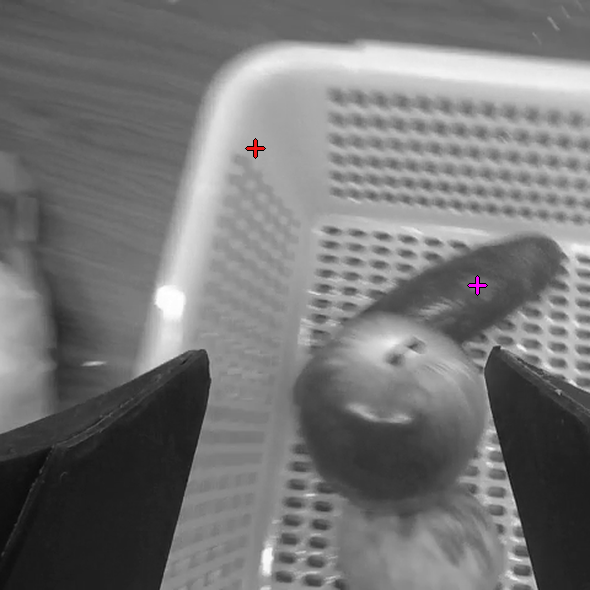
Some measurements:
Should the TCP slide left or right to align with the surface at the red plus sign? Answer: The answer is left.
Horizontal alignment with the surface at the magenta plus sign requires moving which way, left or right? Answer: I'd say right.
